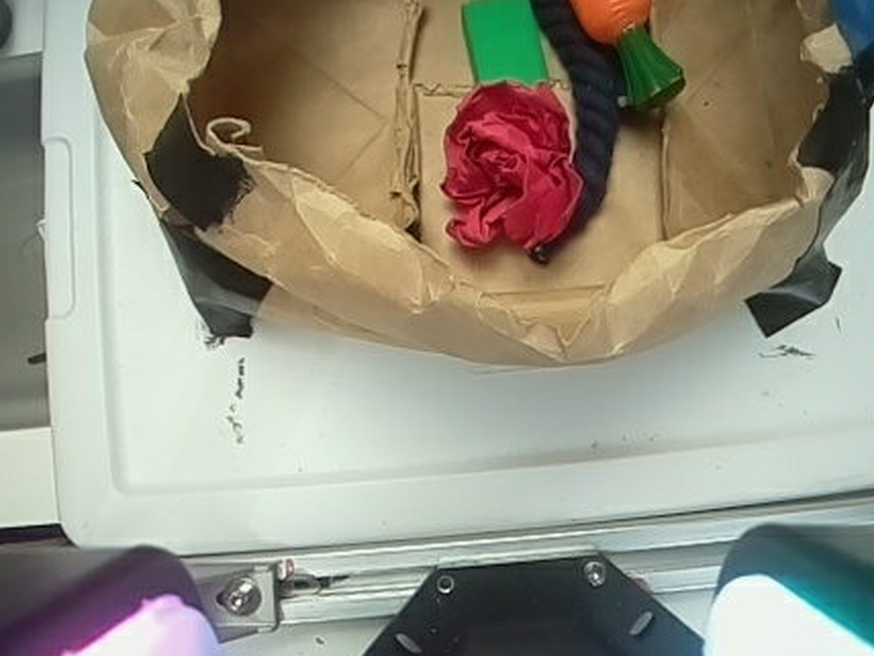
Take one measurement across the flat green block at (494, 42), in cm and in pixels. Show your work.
Real span: about 3.2 cm
Endpoints: (466, 48), (540, 35)
Apparent span = sqrt((540 - 466)^2 + (48 - 35)^2) = 75 px
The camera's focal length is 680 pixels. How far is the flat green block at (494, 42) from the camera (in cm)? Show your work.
Depth = focal length * real span / apparent span = 680 * 3.2 / 75 = 29.0 cm
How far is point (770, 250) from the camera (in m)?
0.174
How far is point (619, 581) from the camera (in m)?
0.267
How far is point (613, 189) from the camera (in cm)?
28.4
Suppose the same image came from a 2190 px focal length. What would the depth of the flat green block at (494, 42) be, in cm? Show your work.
Depth = focal length * real span / apparent span = 2190 * 3.2 / 75 = 93.4 cm
